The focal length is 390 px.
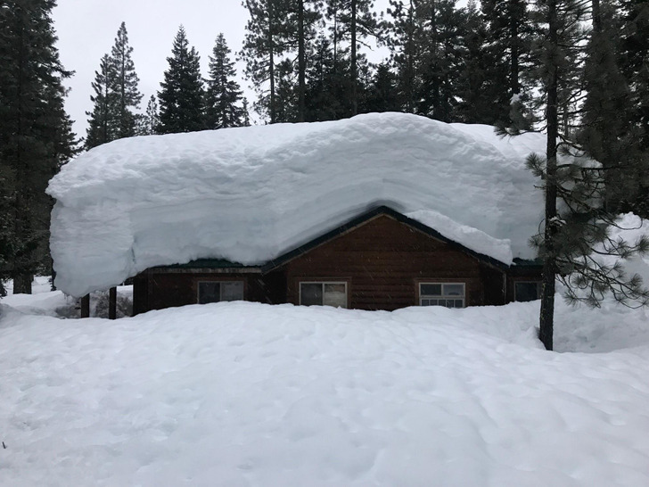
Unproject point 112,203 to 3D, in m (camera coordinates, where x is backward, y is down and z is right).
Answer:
(-12.52, -1.28, -6.84)

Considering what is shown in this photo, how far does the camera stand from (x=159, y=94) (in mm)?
30219

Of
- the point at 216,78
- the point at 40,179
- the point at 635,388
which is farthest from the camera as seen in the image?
the point at 216,78

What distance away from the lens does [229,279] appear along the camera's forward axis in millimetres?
12766

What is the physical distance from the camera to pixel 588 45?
807 cm

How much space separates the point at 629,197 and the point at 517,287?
5336mm

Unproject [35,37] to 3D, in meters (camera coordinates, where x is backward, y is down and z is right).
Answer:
(-20.69, -11.02, -15.44)

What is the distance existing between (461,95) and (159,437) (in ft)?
85.1

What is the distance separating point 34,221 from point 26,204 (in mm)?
1075

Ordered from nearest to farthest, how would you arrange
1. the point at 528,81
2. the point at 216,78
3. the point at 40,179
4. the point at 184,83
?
the point at 528,81 → the point at 40,179 → the point at 184,83 → the point at 216,78

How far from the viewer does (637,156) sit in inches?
307

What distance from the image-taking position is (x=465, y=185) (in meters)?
13.1

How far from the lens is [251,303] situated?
10.3 meters

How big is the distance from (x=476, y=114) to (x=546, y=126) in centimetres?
1597

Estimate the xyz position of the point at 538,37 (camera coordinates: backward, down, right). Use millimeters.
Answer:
(-8414, -4461, 4655)

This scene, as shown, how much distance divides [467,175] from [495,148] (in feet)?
5.29

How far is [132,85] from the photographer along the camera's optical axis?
130ft

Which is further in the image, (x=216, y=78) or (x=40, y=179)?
(x=216, y=78)

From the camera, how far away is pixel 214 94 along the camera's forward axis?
36.6 m

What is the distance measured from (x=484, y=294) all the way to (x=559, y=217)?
4.01 m

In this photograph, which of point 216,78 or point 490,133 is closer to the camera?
point 490,133

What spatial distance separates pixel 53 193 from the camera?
40.9ft

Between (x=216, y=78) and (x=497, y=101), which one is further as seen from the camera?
(x=216, y=78)
